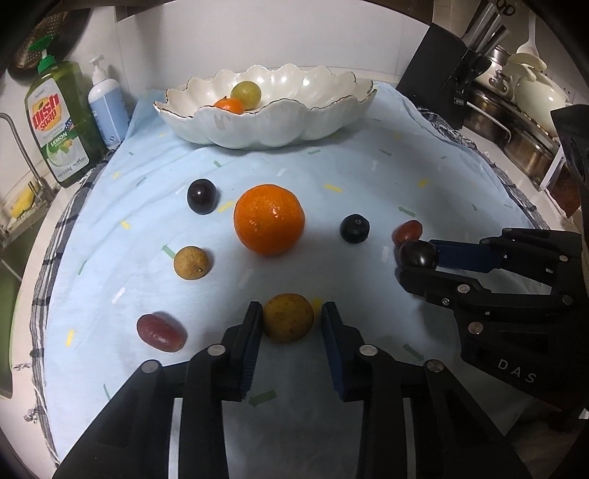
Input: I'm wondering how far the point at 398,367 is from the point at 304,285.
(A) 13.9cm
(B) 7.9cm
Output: B
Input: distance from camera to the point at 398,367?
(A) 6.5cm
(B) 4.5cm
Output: A
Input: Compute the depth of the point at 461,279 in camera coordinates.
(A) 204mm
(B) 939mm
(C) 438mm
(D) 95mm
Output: D
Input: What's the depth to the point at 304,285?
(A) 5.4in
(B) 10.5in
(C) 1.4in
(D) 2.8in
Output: A
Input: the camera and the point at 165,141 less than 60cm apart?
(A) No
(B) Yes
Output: B
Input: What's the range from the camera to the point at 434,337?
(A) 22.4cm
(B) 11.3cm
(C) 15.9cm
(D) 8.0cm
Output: B
